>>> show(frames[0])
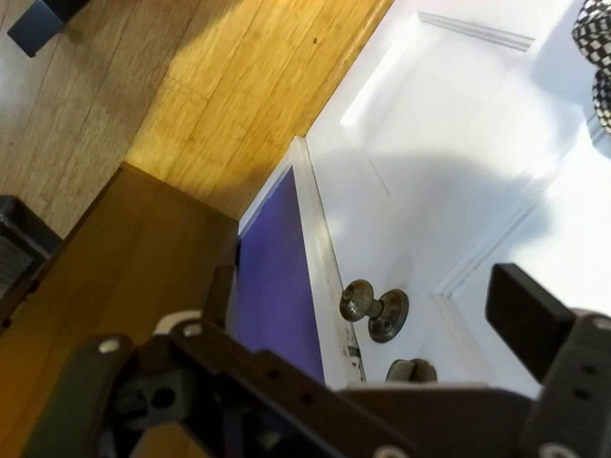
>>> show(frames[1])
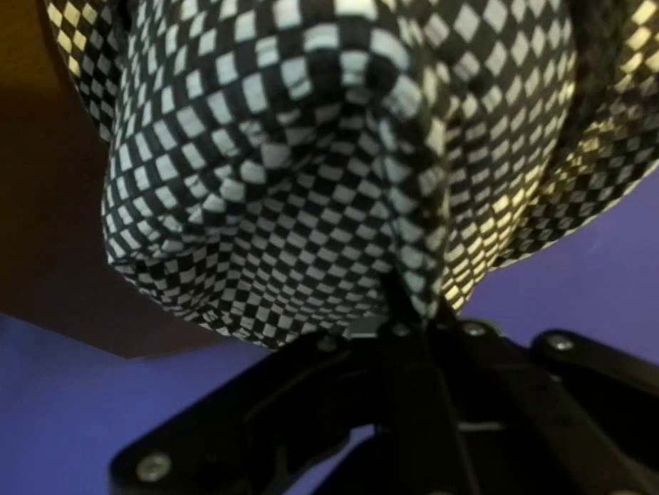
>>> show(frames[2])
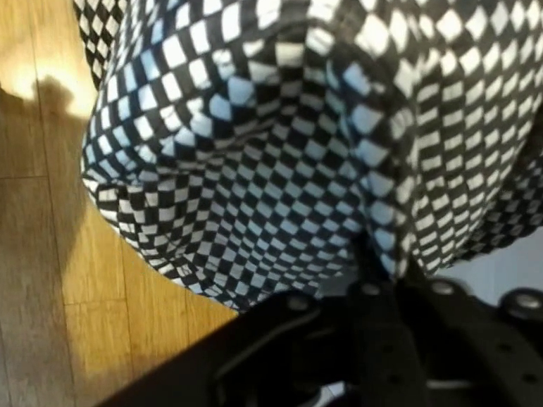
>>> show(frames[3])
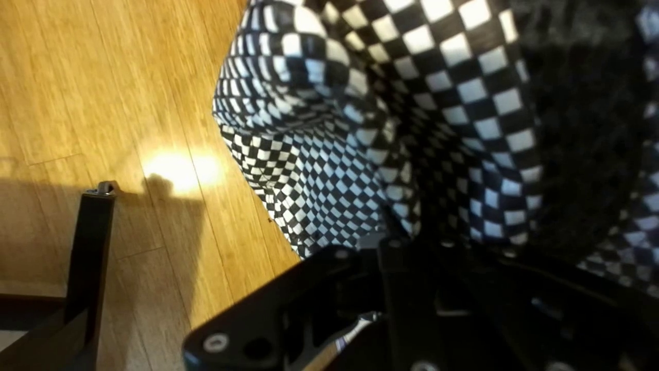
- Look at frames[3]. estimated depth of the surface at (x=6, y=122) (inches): 41
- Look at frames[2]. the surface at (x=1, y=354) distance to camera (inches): 49
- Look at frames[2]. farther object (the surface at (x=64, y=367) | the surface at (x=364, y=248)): surface at (x=64, y=367)
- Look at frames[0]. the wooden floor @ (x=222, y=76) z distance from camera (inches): 53
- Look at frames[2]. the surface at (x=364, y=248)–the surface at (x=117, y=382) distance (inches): 52
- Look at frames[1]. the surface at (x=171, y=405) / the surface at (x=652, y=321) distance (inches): 18
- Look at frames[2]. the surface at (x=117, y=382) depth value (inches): 52
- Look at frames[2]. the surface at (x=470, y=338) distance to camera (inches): 4
